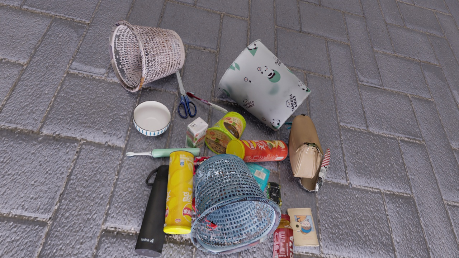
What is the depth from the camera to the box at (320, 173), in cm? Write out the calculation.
Edge pixels: (330, 151), (299, 184)
Real span across the line of sight: about 15.0 cm
Span in pixels = sqrt((330 - 299)^2 + (184 - 151)^2) = 45 px
Focal length: about 330 px
Distance = focal length * real span / span in pixels = 330 * 15.0 / 45 = 110.0 cm
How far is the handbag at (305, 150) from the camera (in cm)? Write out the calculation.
Edge pixels: (303, 114), (306, 178)
Real span across the line of sight: about 20.5 cm
Span in pixels = sqrt((306 - 303)^2 + (178 - 114)^2) = 64 px
Distance = focal length * real span / span in pixels = 330 * 20.5 / 64 = 105.7 cm
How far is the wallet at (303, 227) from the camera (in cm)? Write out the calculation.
Edge pixels: (299, 207), (307, 246)
Real span across the line of sight: about 11.9 cm
Span in pixels = sqrt((307 - 299)^2 + (246 - 207)^2) = 40 px
Distance = focal length * real span / span in pixels = 330 * 11.9 / 40 = 98.2 cm
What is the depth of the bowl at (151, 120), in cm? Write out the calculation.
Edge pixels: (132, 118), (171, 118)
Real span across the line of sight: about 12.1 cm
Span in pixels = 171 - 132 = 39 px
Distance = focal length * real span / span in pixels = 330 * 12.1 / 39 = 102.4 cm
